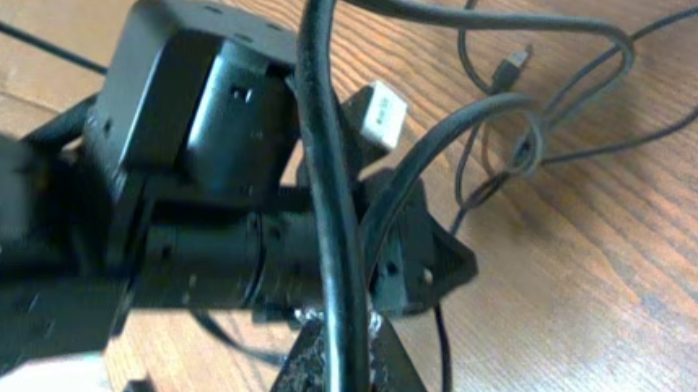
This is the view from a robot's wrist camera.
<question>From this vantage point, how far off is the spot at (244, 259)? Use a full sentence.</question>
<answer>Measured from the camera, the spot at (244, 259) is 21.5cm away.</answer>
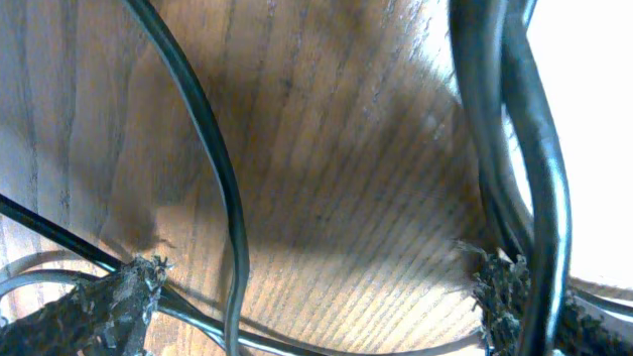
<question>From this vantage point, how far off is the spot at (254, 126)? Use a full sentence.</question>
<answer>Measured from the camera, the spot at (254, 126) is 8.2cm away.</answer>
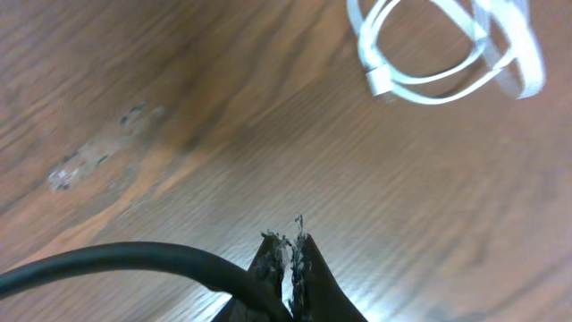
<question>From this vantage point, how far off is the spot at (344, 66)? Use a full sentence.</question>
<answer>Measured from the camera, the spot at (344, 66) is 19.9cm away.</answer>
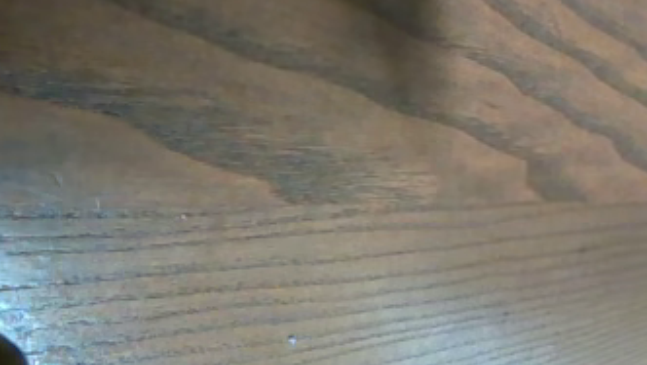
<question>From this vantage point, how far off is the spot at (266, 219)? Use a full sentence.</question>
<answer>Measured from the camera, the spot at (266, 219) is 11.5cm away.</answer>
